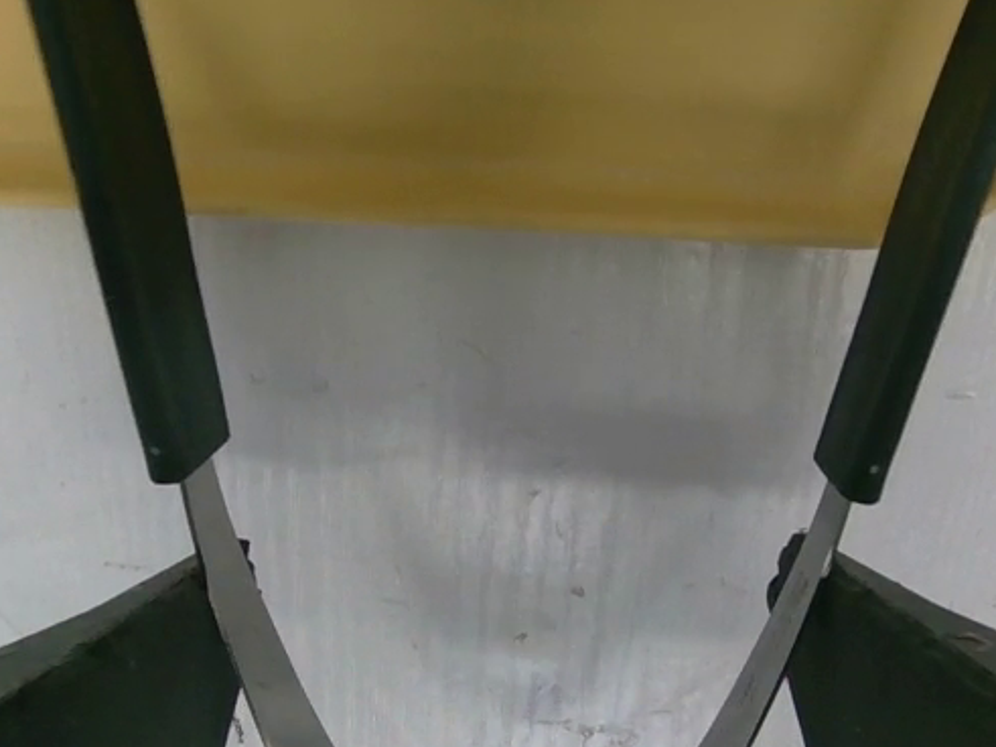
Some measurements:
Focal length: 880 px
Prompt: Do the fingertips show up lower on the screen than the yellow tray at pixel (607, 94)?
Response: Yes.

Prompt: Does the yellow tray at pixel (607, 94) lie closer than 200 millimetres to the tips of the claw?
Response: Yes.

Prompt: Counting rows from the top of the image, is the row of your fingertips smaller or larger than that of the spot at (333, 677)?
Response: Smaller.

